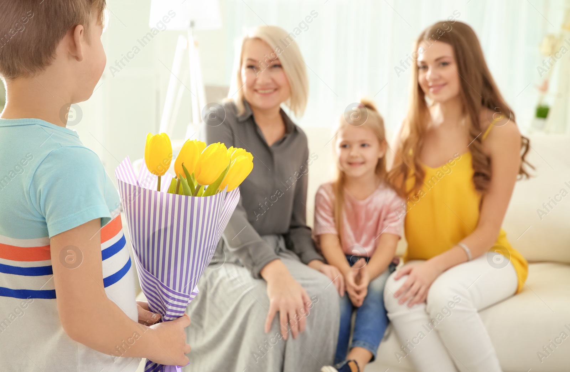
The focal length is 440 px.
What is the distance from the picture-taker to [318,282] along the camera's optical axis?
1284 mm

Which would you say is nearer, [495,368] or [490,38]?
[495,368]

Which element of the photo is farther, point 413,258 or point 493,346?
point 413,258

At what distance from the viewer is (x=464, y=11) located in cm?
343

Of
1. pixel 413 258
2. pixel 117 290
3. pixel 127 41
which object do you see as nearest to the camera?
pixel 117 290

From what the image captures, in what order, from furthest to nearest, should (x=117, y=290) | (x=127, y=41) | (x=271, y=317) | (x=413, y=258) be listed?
1. (x=127, y=41)
2. (x=413, y=258)
3. (x=271, y=317)
4. (x=117, y=290)

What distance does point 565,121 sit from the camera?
3.43 meters

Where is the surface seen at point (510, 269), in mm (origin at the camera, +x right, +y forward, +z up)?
(720, 1415, -267)

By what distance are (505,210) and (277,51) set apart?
913mm

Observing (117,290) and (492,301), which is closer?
(117,290)

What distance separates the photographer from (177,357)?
68 cm

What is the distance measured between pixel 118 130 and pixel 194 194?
2.96 metres

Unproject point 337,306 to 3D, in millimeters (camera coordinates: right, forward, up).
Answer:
(152, 1276, -347)

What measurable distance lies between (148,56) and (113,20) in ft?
1.39

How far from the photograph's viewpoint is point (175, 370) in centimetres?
71

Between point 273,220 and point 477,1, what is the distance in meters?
2.88

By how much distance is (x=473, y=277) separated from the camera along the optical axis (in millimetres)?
1329

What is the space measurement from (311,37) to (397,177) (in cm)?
229

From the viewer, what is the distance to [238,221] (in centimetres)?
131

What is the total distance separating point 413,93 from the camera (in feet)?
5.24

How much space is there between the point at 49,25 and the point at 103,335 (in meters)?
0.40

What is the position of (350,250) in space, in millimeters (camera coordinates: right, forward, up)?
(226, 1532, -222)

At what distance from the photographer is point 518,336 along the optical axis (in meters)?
1.31
